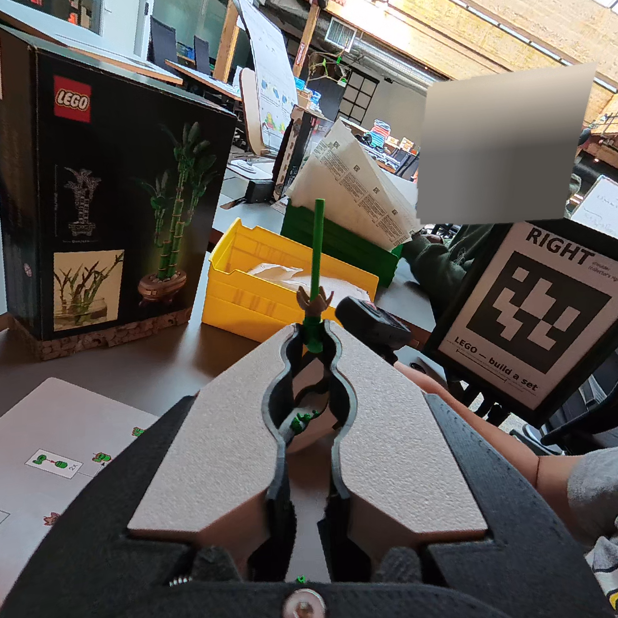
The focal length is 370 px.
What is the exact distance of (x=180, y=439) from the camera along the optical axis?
0.261ft

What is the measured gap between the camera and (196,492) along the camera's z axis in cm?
6.7

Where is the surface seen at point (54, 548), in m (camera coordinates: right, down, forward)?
(-0.043, 0.041, 0.058)

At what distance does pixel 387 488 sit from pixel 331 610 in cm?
2.6

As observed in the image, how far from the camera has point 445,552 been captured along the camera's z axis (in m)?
0.055

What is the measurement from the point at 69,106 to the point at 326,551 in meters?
0.410

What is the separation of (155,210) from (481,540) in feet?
1.323

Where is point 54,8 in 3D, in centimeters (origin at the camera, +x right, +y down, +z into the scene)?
(-290.0, -335.1, 477.7)

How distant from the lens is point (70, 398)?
345 mm

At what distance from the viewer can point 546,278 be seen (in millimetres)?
579

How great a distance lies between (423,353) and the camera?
0.727 meters

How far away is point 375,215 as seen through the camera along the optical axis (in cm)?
80.8

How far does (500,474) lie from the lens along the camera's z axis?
0.227ft

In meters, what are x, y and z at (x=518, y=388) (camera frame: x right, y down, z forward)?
(0.372, 0.145, 0.626)

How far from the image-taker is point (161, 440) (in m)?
0.080

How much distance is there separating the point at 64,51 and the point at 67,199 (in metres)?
0.101
